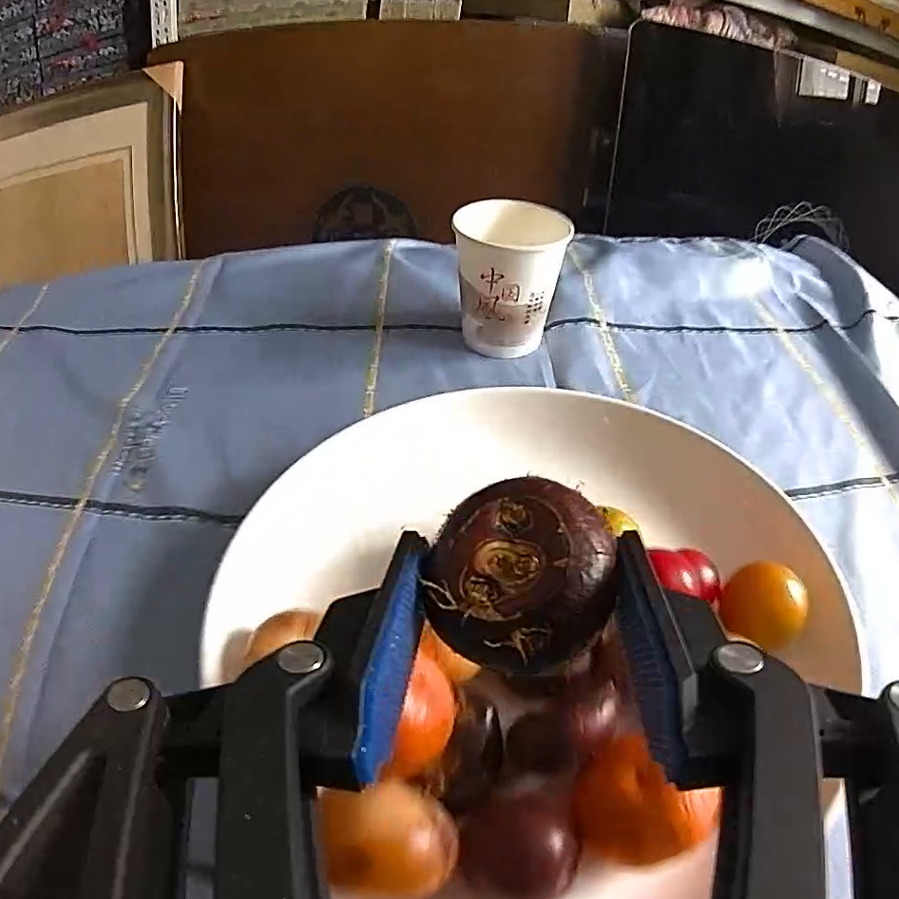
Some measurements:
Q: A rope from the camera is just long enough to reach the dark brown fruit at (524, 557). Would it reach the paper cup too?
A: No
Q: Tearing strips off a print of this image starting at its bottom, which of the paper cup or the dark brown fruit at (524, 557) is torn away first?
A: The dark brown fruit
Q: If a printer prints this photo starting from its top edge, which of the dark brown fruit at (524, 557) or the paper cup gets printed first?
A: The paper cup
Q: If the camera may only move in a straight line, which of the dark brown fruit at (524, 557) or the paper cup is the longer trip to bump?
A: The paper cup
